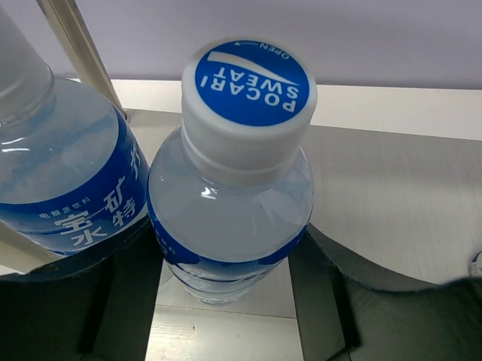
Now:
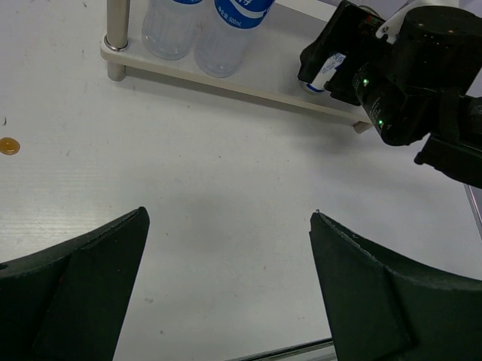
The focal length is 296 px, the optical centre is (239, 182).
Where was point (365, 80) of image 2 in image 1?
out of view
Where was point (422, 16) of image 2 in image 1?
moved
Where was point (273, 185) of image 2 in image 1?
out of view
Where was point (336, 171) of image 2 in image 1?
out of view
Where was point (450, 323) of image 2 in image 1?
on the gripper
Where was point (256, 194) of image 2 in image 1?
out of view
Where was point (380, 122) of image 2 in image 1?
moved
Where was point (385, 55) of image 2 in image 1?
out of view
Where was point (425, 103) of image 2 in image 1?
moved
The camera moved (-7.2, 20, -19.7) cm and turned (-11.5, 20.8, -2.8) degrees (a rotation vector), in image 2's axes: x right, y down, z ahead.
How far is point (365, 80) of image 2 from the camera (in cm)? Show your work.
Same point in image 1: out of view, so can't triangulate
Estimated depth ≈ 32.2 cm
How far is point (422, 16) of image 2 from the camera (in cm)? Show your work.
Same point in image 1: it moved, so can't triangulate
Estimated depth ≈ 24.1 cm
